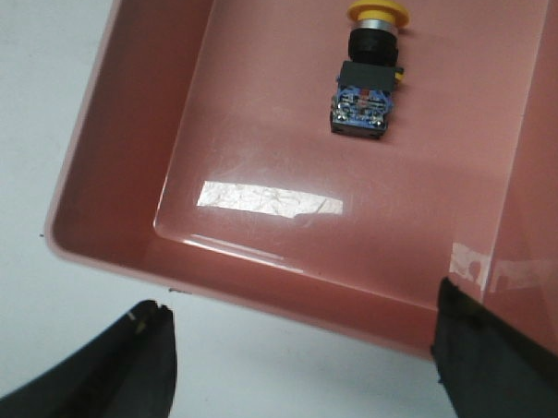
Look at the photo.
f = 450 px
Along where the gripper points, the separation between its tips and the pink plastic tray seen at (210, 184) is 18.7 centimetres.
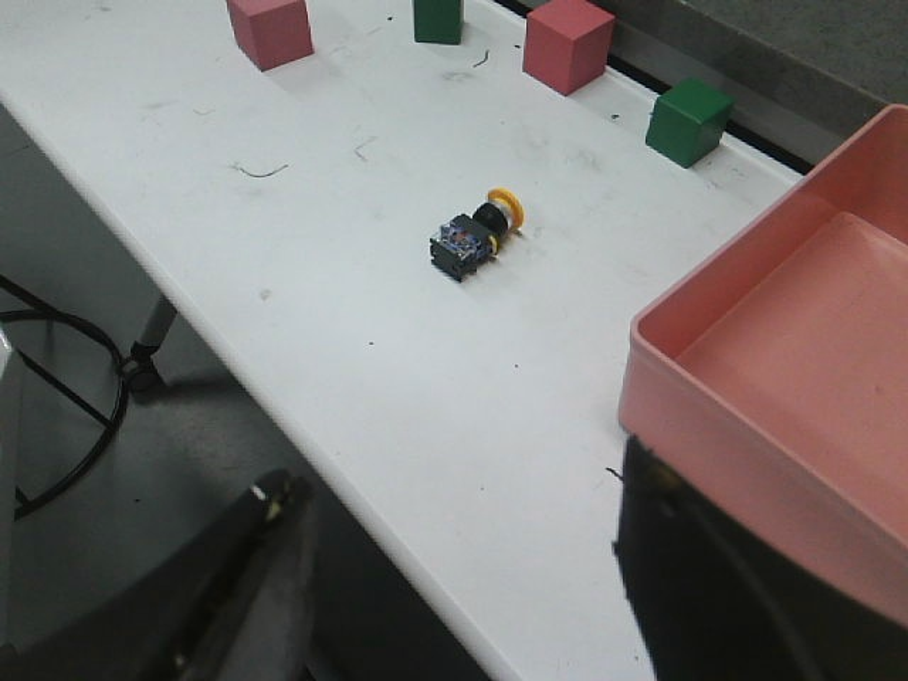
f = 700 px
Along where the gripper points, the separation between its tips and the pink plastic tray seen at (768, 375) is 34.7 centimetres.
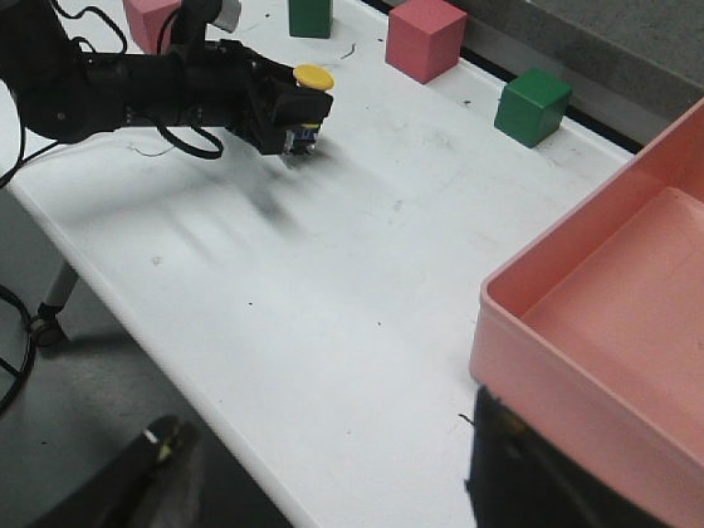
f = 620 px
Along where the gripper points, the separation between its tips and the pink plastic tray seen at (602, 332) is 34.6 centimetres.
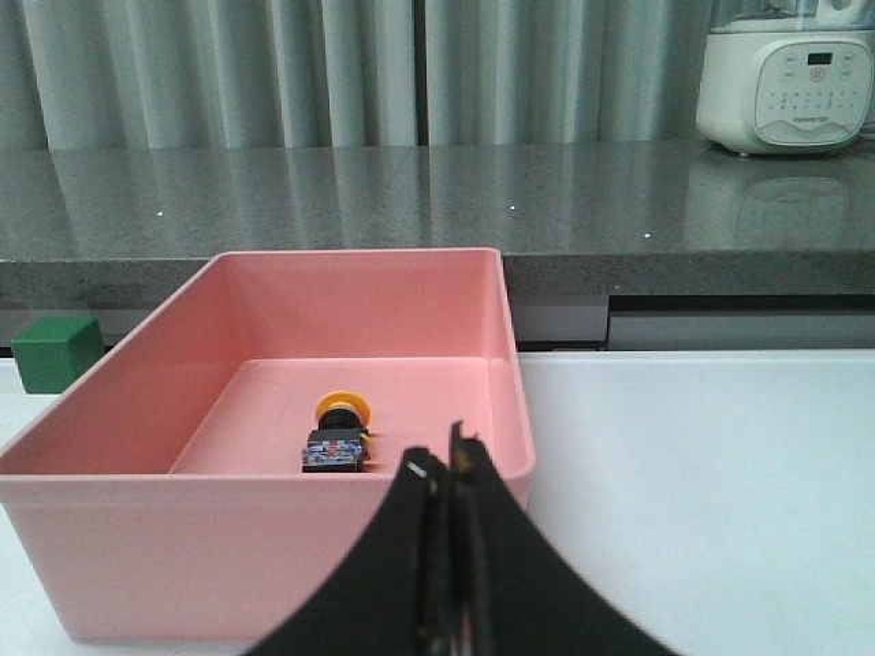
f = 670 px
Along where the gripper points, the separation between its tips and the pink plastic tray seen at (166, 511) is 14.2 centimetres.
